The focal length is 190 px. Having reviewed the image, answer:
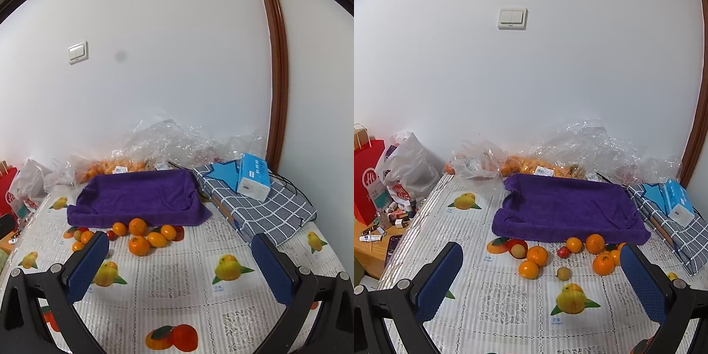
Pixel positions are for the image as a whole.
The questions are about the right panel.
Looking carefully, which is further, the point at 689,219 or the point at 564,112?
the point at 564,112

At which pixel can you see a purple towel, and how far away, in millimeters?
[566,211], 469 millimeters

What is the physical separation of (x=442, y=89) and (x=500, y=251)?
0.571 meters

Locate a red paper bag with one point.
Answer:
(359, 179)

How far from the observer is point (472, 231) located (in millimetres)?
385

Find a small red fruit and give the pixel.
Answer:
[562,252]

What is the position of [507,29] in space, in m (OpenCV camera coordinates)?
(-0.085, -0.482, 0.472)

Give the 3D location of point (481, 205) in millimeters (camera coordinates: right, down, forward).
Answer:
(-128, 70, 468)

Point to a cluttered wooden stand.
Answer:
(373, 241)

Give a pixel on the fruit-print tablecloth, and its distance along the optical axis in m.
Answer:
[501, 301], 0.253 m

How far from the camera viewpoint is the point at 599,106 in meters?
0.591

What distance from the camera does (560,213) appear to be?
459 millimetres

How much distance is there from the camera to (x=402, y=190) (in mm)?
553

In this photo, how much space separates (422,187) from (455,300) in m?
0.465

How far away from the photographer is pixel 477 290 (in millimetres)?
267

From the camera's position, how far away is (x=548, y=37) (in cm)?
48.6

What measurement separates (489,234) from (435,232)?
126mm

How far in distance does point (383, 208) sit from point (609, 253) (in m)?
0.827

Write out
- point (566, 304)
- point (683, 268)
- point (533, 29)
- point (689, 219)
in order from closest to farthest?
point (566, 304) → point (683, 268) → point (689, 219) → point (533, 29)

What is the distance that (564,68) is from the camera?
1.764ft

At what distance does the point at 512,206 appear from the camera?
42.9cm

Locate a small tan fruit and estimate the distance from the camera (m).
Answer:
[563, 273], 0.298 m

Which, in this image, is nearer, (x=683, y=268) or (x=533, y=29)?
(x=683, y=268)
